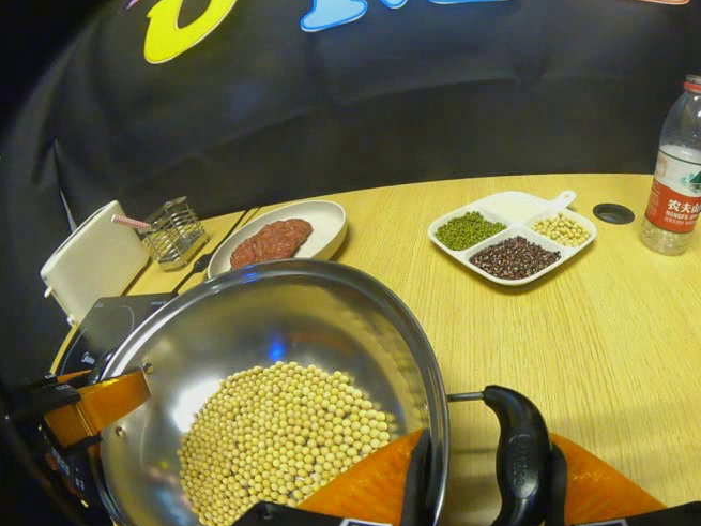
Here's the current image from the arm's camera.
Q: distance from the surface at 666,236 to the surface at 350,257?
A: about 37.5 centimeters
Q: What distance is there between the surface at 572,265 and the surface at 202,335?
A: about 35.9 centimeters
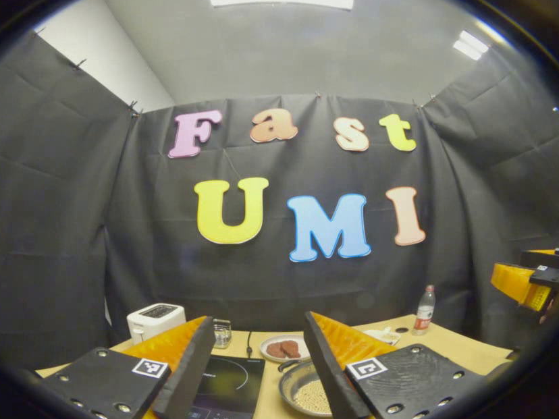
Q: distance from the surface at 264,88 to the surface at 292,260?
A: about 256.9 centimeters
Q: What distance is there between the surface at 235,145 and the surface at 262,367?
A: about 111.8 centimeters
